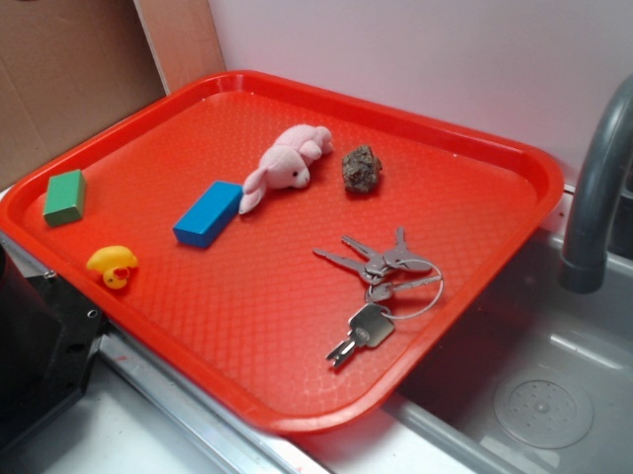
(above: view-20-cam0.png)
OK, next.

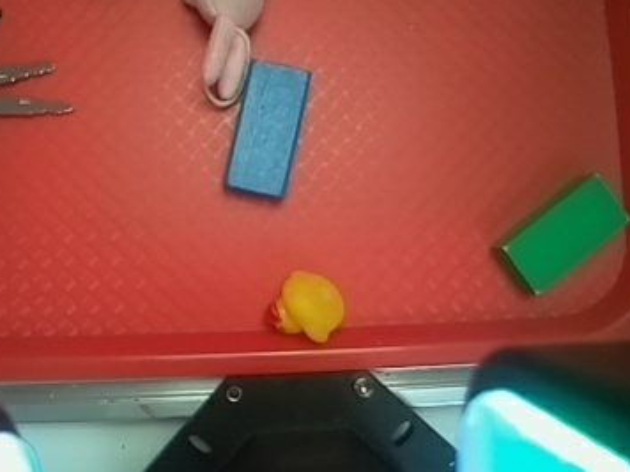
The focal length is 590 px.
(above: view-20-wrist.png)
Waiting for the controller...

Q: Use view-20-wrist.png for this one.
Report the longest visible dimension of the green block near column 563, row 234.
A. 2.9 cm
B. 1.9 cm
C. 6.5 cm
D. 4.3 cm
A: C.
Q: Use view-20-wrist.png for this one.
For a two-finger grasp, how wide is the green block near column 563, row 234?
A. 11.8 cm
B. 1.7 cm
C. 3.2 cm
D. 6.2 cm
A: C.
